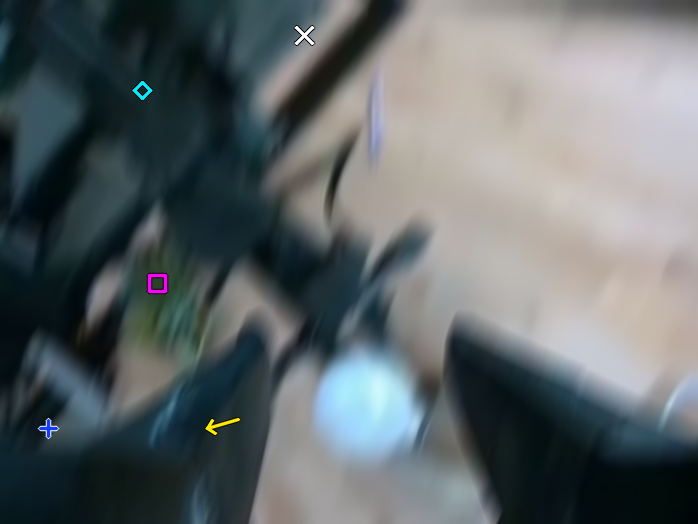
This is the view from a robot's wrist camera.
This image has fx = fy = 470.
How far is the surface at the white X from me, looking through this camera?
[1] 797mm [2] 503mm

1

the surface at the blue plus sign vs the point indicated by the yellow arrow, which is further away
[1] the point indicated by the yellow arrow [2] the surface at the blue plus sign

2

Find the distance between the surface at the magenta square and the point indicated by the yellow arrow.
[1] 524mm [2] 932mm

1

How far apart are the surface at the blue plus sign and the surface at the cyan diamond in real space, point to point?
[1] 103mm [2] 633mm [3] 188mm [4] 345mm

2

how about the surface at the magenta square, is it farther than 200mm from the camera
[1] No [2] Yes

2

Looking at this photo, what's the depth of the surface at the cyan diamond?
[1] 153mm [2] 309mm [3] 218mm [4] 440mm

2

